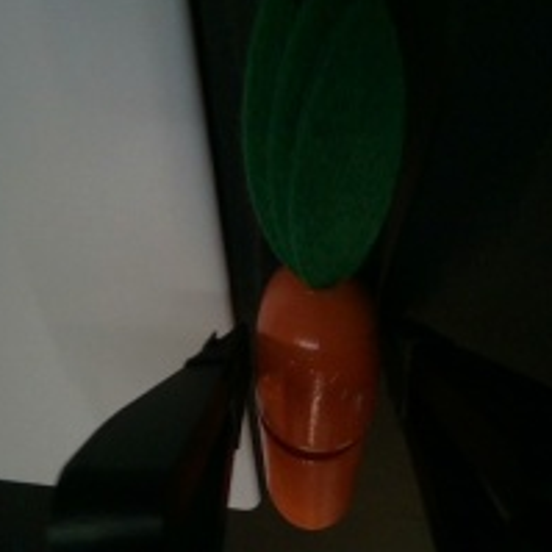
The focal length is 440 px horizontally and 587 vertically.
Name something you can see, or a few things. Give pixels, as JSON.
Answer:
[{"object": "carrot", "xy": [317, 406]}]

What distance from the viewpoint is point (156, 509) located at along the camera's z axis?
0.230ft

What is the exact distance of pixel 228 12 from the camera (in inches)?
4.28

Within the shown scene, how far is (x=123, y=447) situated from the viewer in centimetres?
7.9

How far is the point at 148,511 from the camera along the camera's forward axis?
0.230ft

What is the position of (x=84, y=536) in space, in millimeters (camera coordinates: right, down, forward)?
(-31, 32, 70)

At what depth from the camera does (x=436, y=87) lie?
108mm

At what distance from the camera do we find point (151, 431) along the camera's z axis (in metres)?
0.084

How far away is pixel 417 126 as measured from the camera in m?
0.114

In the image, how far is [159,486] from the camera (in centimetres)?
7.1

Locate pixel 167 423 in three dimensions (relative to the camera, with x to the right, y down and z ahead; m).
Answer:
(-0.021, 0.022, 0.087)
